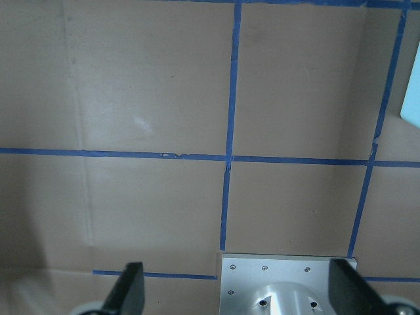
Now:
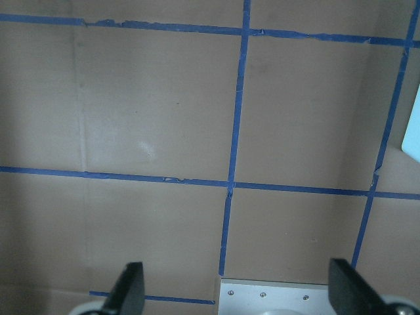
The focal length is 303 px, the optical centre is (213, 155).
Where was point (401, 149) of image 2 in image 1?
[401, 116]
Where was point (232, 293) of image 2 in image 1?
[234, 267]
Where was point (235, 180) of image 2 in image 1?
[233, 153]
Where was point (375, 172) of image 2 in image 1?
[374, 141]
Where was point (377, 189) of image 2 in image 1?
[376, 158]
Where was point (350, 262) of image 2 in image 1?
[351, 233]
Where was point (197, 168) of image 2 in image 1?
[195, 142]
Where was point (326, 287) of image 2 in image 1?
[327, 259]
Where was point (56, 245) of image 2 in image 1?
[57, 226]
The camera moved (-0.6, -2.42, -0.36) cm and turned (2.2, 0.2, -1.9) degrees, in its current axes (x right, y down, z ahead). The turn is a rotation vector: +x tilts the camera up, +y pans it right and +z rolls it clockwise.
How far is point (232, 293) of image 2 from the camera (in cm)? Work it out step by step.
In image 1: (234, 267)
Lens distortion: small
With the camera's turn undone = (234, 267) rotated by (-2.2, -0.2, 1.9) degrees = (229, 281)
Disparity in y = 281 - 293 = -12 px
Pixels from centre = 281 - 155 = 126 px
Depth = (focal length * move down - pixels from centre * move ahead) / disparity = (303 * (-2.42) - 126 * (-0.36)) / (-12) = (-733.26 - (-45.36)) / (-12) = -687.9 / (-12) = 57.3 cm
